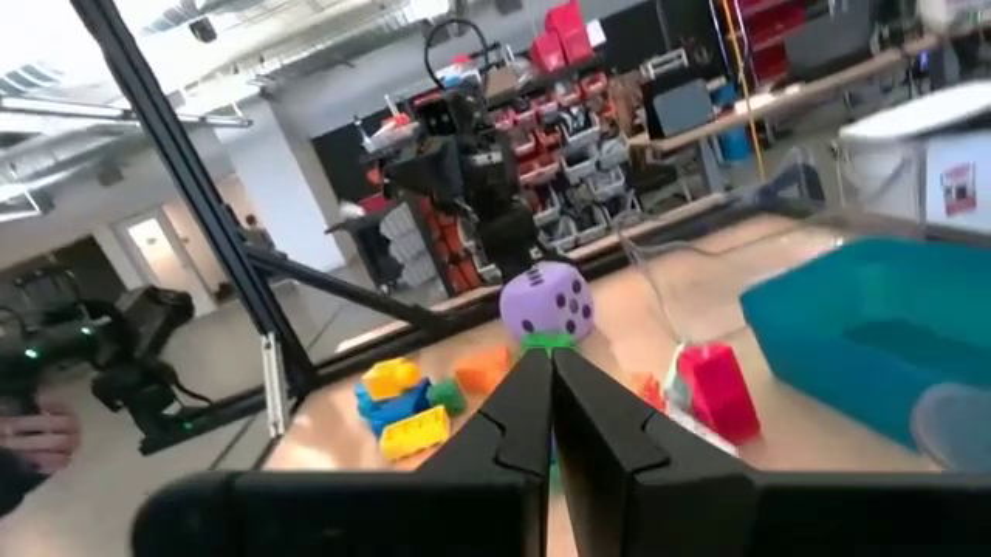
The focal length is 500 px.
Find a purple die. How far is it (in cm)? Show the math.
Pixel: (545, 299)
Edge pixels: (500, 303), (589, 298)
Apparent span = sqrt((589 - 500)**2 + (303 - 298)**2) = 89 px
Physical span ~ 10.2 cm
Depth = focal length * physical span / apparent span = 500 * 10.2 / 89 = 57.3 cm
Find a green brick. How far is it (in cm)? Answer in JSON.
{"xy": [445, 395], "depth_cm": 50.9}
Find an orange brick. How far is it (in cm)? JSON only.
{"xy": [483, 365], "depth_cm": 53.0}
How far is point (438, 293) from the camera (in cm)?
286.0
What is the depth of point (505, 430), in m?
0.067
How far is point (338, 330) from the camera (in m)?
3.919
